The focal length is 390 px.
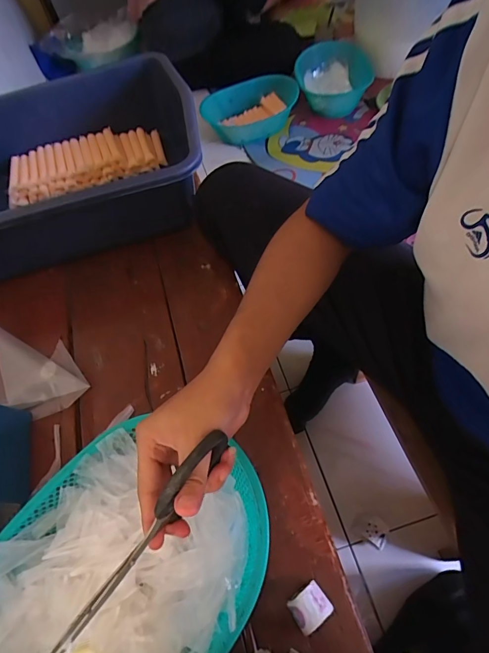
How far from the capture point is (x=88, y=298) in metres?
0.64

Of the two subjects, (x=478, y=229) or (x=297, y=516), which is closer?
(x=478, y=229)

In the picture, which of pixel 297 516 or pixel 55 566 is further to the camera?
pixel 297 516

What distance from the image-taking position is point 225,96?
1369 millimetres

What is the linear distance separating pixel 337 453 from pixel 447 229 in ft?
1.92

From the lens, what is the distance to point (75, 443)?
1.716ft

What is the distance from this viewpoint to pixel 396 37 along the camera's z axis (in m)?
1.24

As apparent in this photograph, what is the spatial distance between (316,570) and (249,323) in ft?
0.94

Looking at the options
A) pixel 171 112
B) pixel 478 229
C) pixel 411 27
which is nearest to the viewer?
pixel 478 229

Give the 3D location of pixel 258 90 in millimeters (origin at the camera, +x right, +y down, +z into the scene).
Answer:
(52, -865, 1424)

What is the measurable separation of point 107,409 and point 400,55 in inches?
57.27

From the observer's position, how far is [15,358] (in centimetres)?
56.6

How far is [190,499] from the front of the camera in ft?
0.84

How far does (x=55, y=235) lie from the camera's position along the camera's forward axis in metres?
0.62

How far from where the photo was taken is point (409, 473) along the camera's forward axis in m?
0.74

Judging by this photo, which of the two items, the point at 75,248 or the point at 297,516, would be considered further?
the point at 75,248

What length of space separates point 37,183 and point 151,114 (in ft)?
1.39

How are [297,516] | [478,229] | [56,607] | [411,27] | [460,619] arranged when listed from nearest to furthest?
[478,229], [56,607], [297,516], [460,619], [411,27]

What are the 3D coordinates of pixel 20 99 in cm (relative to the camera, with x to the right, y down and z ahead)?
(-44.6, -45.0, 77.1)

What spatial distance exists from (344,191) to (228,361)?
0.684ft

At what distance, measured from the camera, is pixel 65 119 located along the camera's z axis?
907 mm

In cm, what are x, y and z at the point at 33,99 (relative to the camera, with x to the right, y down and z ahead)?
(-42.9, -46.1, 78.9)

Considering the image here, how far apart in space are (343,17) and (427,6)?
0.58 meters
